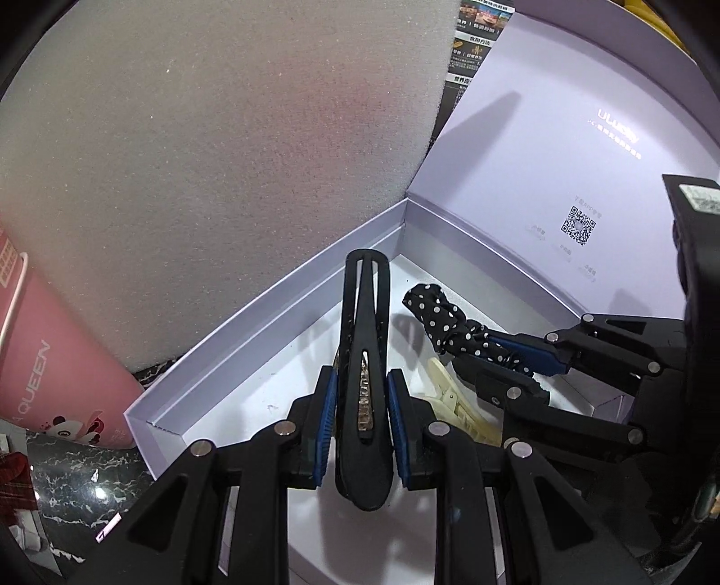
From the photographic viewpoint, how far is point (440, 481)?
0.061m

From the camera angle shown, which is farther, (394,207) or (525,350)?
(394,207)

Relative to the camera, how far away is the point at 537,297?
0.487 ft

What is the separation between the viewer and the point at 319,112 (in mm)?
105

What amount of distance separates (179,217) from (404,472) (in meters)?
0.138

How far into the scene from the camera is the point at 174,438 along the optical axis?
12.5cm

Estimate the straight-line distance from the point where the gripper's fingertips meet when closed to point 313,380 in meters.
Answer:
0.047

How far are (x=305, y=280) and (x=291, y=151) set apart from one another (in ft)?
0.234

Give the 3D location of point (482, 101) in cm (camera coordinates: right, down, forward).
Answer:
(8.8, -14.4, 14.2)

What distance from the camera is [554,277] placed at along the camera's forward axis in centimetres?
13.7

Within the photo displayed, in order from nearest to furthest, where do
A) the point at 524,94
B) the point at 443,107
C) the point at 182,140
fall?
1. the point at 182,140
2. the point at 524,94
3. the point at 443,107

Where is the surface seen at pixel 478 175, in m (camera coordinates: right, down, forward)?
(0.078, -0.084, 0.154)

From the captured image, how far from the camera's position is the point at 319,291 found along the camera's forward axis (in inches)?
6.73

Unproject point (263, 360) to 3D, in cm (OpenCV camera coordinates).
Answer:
(-6.1, 3.6, 16.5)

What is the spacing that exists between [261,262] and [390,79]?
0.414 feet

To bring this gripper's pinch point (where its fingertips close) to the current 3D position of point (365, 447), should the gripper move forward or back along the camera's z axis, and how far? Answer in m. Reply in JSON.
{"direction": "back", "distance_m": 0.037}

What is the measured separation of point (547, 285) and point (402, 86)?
0.467ft

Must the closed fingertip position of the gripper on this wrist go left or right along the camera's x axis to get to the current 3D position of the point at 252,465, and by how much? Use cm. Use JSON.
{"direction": "left", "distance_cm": 2.8}

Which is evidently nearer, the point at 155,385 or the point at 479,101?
the point at 155,385

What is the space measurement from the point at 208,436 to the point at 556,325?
0.770 ft

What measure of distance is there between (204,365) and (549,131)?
0.826ft

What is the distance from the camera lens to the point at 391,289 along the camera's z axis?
20.6 centimetres

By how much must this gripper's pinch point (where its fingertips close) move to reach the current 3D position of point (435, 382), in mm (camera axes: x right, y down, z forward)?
(46, 12, 27)

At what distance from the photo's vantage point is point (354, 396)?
10.4 cm

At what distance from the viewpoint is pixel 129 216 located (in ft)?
0.294

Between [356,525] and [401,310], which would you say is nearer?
[356,525]

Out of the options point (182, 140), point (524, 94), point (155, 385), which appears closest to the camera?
point (182, 140)
